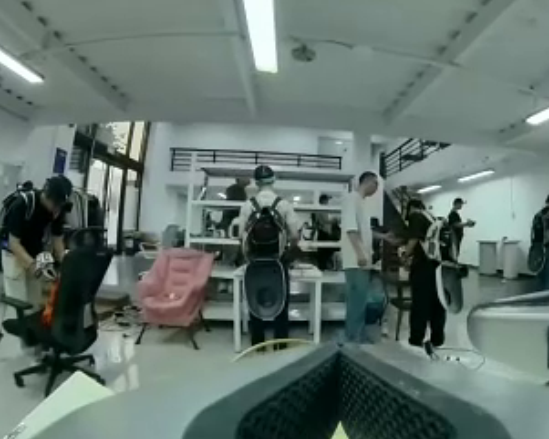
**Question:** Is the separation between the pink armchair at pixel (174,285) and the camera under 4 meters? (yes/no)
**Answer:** yes

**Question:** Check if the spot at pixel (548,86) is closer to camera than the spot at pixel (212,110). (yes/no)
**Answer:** yes

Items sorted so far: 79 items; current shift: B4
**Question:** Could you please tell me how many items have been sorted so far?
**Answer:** 79 items

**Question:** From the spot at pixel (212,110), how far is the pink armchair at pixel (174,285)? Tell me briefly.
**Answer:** It comes to 2.31 meters.

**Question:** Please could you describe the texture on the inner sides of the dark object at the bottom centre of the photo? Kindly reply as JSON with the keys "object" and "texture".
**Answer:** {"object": "dark object at the bottom centre", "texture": "bumpy, grid-like"}

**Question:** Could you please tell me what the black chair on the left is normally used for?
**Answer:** It is normally used for sitting on, for example while working at a desk.

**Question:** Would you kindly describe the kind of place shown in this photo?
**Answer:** It is a bright indoor workspace with white walls, ceiling lights and shelving.

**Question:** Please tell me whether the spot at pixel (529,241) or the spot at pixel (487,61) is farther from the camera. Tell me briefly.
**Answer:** My answer is the spot at pixel (529,241).

